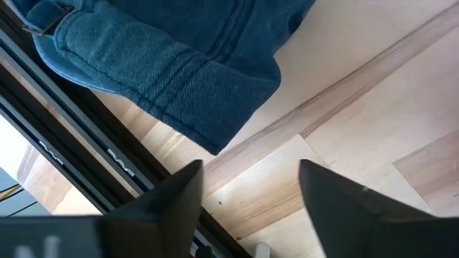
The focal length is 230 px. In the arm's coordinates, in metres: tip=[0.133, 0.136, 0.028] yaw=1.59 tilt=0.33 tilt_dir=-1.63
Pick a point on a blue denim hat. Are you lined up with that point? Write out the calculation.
Blue denim hat: at (165, 64)
Where the gripper would land: (271, 136)
Offset right in the picture ≈ -0.036 m
Offset up in the picture ≈ 0.049 m
Picture right, in the arm's axes = (cos(yaw), sin(yaw)) = (cos(1.59), sin(1.59)) = (-0.019, 1.000)
Picture up, in the arm's axes = (-sin(yaw), cos(yaw)) = (-1.000, -0.019)
Move = offset right × picture right + offset up × picture up = -0.036 × (-0.019, 1.000) + 0.049 × (-1.000, -0.019) = (-0.048, -0.037) m
New position = tip + move = (0.133, 0.136) + (-0.048, -0.037) = (0.085, 0.099) m
Distance to move = √((-0.048)² + (-0.037)²) = 0.061 m
Lined up (within 0.02 m)? 0.061 ≥ 0.02, so no
